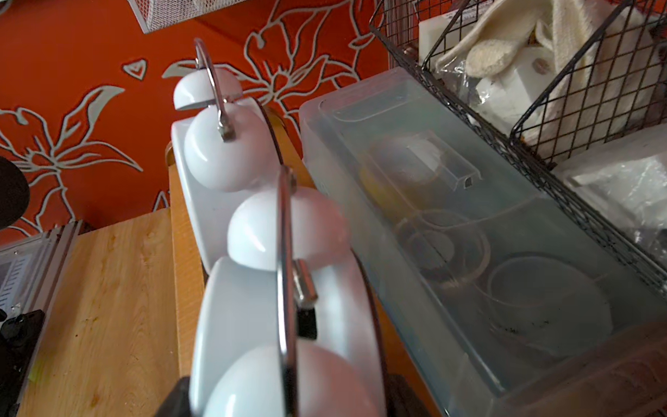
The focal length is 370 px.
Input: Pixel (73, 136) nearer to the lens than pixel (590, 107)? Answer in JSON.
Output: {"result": false}
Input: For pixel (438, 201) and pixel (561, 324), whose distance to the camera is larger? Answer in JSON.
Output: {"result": "pixel (438, 201)"}
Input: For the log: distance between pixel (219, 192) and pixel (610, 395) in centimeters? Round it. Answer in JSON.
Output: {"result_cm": 30}
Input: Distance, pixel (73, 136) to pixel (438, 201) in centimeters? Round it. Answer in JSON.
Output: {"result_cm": 66}
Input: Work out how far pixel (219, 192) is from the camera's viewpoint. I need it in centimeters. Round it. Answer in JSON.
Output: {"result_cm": 15}
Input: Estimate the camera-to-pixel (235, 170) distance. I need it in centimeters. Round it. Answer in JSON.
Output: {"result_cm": 14}
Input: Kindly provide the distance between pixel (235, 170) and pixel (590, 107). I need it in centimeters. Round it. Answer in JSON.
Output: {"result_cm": 21}
